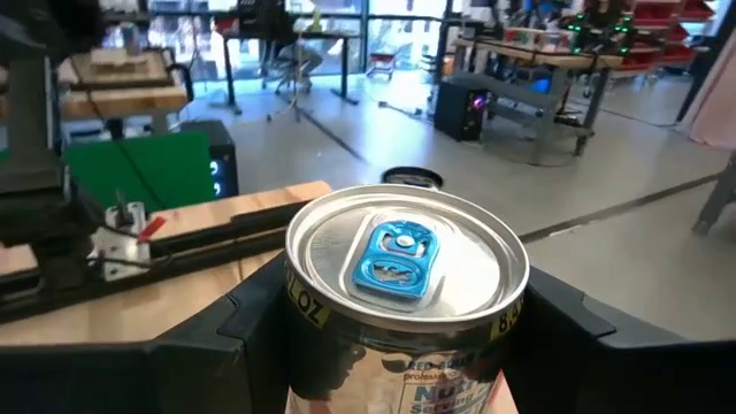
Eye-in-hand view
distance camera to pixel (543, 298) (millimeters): 73
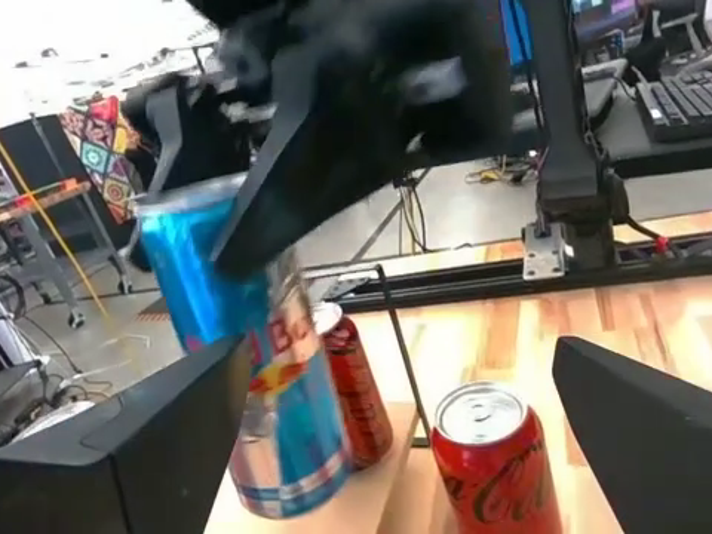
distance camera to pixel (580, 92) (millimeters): 506
